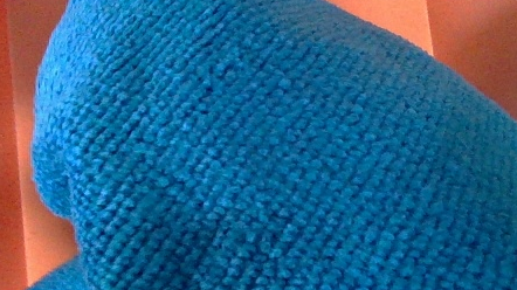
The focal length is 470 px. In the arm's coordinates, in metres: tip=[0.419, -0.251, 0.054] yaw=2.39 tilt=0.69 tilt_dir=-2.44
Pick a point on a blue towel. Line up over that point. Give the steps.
Blue towel: pixel (307, 209)
Spot straight below the gripper: (296, 260)
Error right in the picture ~ -0.005 m (measured in the arm's xy plane; from this camera angle, the point appears right of the landing spot)
Error up in the picture ~ 0.010 m
Picture right, in the arm's axes = (cos(yaw), sin(yaw)) = (cos(2.39), sin(2.39)) = (-0.731, 0.683)
Picture up, in the arm's axes = (-sin(yaw), cos(yaw)) = (-0.683, -0.731)
Move = error right * picture right + error up * picture up = -0.005 * (-0.731, 0.683) + 0.010 * (-0.683, -0.731) = (-0.003, -0.011) m
Goal = tip + move = (0.419, -0.251) + (-0.003, -0.011) = (0.416, -0.262) m
Length of the move = sqrt((-0.003)**2 + (-0.011)**2) = 0.011 m
Lined up to begin with (within 0.02 m)? 0.011 < 0.02, so yes
